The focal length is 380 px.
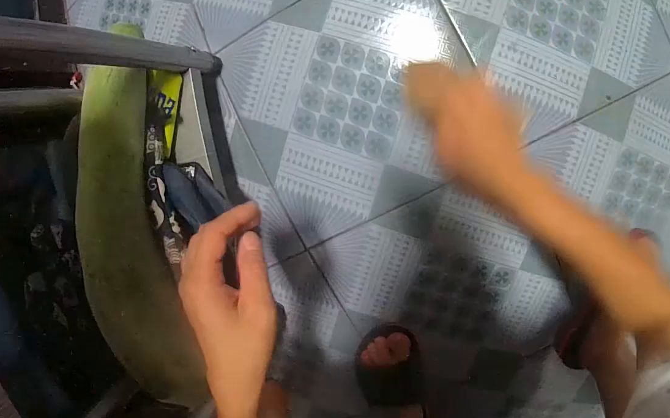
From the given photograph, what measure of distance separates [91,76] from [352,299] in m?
0.45

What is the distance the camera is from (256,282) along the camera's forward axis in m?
0.26

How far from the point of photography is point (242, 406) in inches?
10.19

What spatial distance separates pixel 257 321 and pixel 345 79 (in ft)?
1.09

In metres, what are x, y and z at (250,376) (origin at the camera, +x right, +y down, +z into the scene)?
(-0.065, 0.119, 0.248)

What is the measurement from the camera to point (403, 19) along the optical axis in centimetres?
42.8

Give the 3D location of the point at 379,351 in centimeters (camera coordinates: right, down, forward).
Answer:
(5.8, 20.9, 52.0)

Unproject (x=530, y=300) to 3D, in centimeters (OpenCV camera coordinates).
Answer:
(27.5, 13.7, 47.8)

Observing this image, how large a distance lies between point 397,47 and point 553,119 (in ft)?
0.73

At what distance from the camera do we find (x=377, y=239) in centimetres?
50.5

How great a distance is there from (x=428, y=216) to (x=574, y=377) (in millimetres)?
388

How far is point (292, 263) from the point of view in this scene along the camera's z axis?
541mm

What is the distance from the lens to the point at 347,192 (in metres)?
0.50

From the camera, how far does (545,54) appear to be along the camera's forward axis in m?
0.39

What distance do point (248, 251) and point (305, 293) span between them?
303 mm

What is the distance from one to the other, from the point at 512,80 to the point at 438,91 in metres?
0.15

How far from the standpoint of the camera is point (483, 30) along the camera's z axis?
1.336 feet

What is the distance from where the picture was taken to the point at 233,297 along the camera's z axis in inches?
9.80
